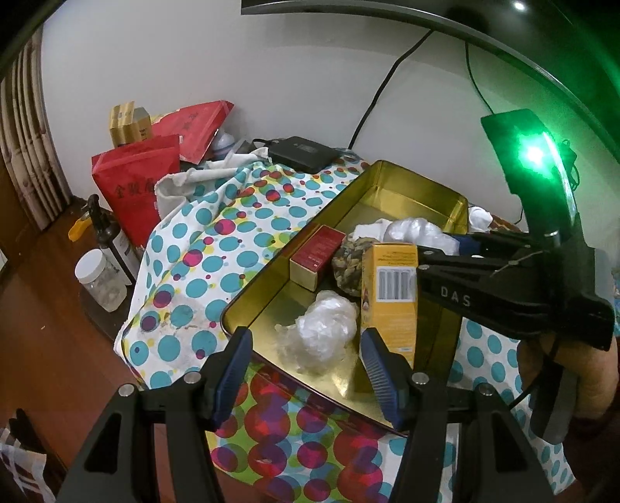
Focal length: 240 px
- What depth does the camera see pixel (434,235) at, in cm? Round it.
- about 18 centimeters
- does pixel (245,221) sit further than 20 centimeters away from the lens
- yes
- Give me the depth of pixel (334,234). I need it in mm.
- about 232 millimeters
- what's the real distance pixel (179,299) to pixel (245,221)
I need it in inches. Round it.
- about 5 inches
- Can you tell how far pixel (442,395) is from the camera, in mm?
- about 60 millimeters
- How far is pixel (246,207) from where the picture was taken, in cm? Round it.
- about 31 centimeters
